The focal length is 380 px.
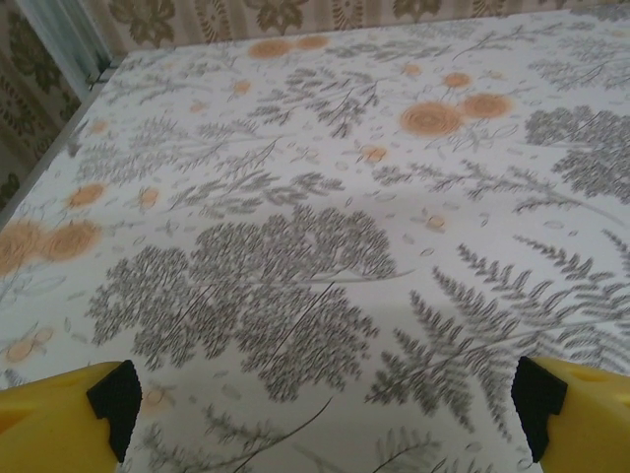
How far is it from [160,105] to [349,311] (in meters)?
0.244

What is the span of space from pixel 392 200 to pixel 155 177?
0.156 meters

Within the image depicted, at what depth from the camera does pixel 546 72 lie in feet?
0.936

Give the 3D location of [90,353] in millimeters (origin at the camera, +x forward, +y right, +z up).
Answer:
(177, -107, -54)

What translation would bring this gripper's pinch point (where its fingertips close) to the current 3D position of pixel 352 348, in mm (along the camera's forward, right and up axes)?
(72, 13, -14)

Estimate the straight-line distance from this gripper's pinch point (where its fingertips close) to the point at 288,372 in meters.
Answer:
0.073

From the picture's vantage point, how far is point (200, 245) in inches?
8.36

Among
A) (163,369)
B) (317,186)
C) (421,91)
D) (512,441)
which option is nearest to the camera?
(512,441)

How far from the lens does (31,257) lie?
0.220 m

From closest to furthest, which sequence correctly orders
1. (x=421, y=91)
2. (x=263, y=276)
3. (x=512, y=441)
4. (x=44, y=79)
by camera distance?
1. (x=512, y=441)
2. (x=263, y=276)
3. (x=421, y=91)
4. (x=44, y=79)

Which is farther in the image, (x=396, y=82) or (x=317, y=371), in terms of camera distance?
(x=396, y=82)

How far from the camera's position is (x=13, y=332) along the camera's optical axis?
0.189m

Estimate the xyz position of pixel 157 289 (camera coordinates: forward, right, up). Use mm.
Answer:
(197, -83, -27)

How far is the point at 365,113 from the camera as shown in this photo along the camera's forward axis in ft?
0.904

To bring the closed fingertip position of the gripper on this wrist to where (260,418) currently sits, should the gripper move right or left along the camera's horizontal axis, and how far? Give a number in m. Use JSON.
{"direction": "left", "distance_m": 0.025}

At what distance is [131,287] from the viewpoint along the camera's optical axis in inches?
7.85

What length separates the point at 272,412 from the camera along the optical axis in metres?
0.152

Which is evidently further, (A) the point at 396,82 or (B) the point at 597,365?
(A) the point at 396,82

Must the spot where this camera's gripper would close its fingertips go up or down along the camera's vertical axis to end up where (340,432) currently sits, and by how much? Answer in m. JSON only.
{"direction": "down", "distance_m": 0.040}

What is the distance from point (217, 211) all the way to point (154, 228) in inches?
1.49

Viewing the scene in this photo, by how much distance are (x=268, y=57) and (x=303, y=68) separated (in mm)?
42

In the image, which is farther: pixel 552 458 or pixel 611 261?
pixel 611 261

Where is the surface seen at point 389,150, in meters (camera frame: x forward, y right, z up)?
(0.247, 0.046, 0.056)

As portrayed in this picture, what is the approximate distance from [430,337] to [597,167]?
150 millimetres

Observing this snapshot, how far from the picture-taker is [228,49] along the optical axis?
1.207 ft

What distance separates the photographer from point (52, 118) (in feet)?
1.273

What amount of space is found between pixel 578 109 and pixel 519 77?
53 millimetres
